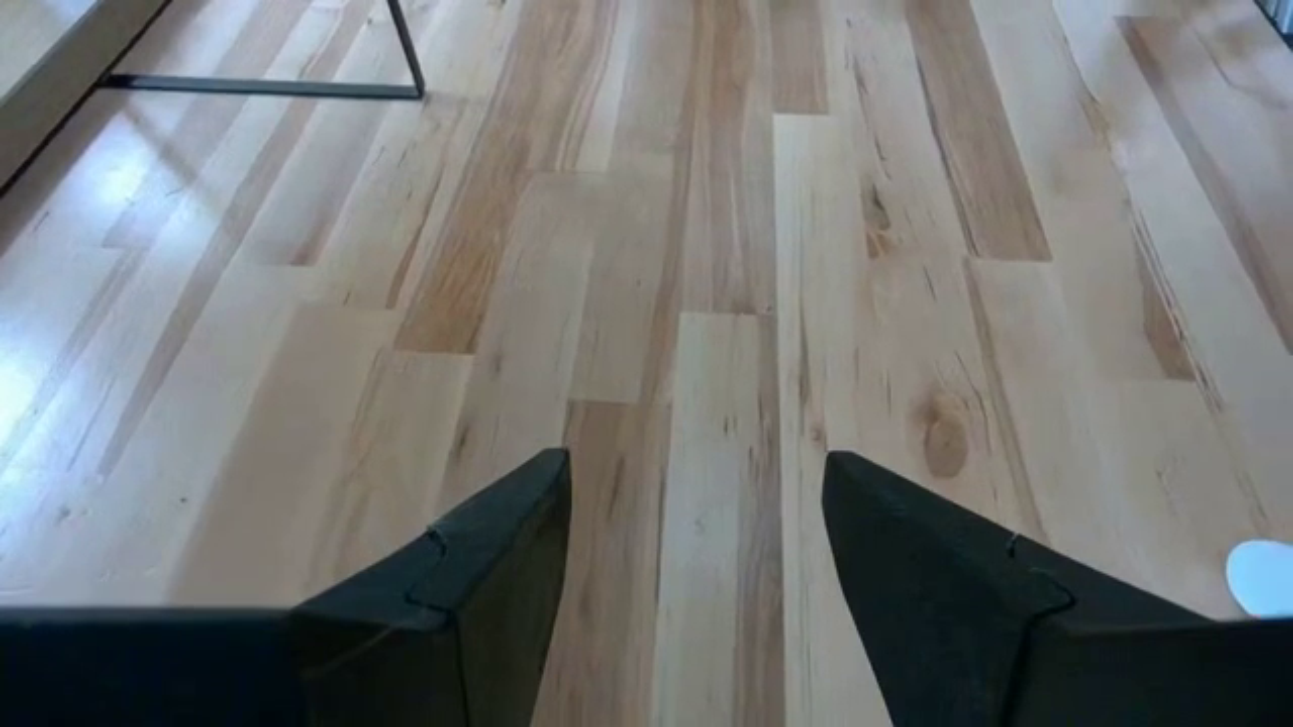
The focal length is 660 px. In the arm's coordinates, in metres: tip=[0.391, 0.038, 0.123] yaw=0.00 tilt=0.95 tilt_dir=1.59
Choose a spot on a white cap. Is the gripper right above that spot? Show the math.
White cap: pixel (1261, 578)
Where the gripper would land: (693, 649)
Gap right in the image ≈ 0.201 m
Gap up in the image ≈ 0.021 m
Image right, in the arm's axes = (cos(yaw), sin(yaw)) = (cos(0.00), sin(0.00)) = (1.000, 0.000)
Image up, in the arm's axes = (-sin(yaw), cos(yaw)) = (0.000, 1.000)
Move = gap right × image right + gap up × image up = 0.201 × (1.000, 0.000) + 0.021 × (0.000, 1.000) = (0.201, 0.021) m
Goal = tip + move = (0.391, 0.038) + (0.201, 0.021) = (0.592, 0.059) m
Length of the move = √(0.201² + 0.021²) = 0.202 m
Lined up (within 0.02 m)? 0.202 ≥ 0.02, so no
